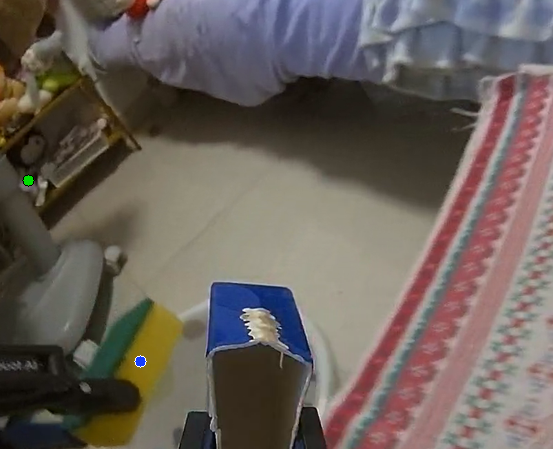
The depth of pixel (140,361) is 25.8 centimetres.
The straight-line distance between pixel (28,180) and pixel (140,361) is 132.3 centimetres.
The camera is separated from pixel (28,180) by 137.1 centimetres.
